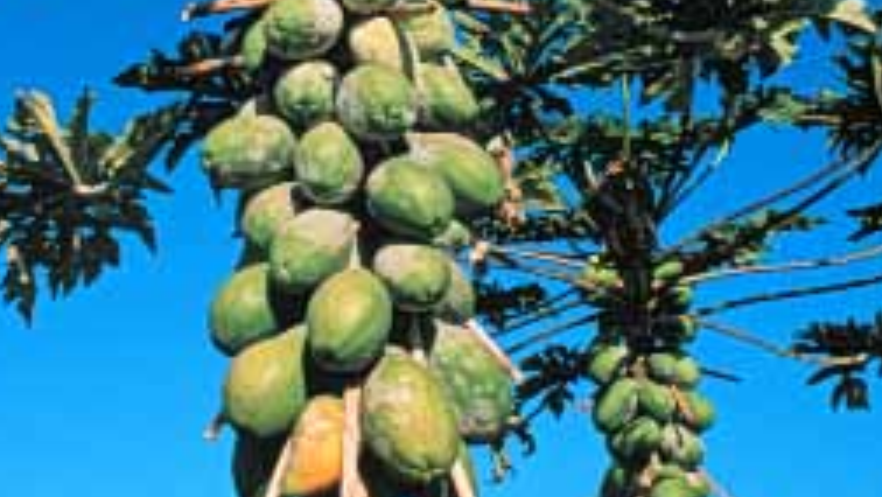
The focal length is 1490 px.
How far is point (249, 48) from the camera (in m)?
4.668
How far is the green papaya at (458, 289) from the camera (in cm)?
433.6
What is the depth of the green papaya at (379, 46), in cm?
449.2
